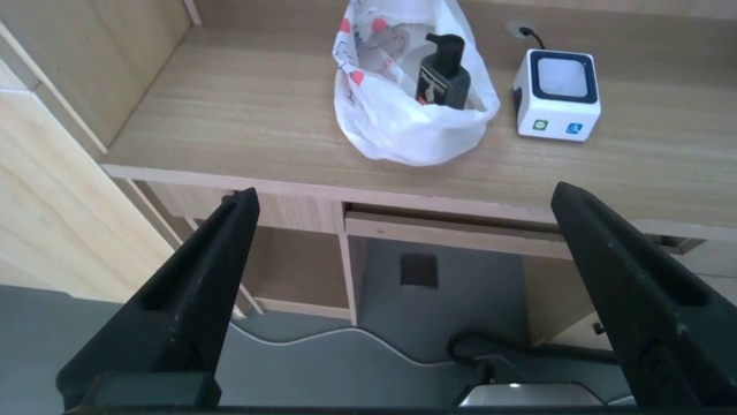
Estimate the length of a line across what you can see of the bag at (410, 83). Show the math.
Actual size ~ 21.4 cm
Edge pixels: (335, 83), (491, 83)
Apparent size = 491 - 335 = 156 px
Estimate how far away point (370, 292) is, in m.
1.153
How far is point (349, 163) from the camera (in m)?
0.500
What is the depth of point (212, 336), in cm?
9.4
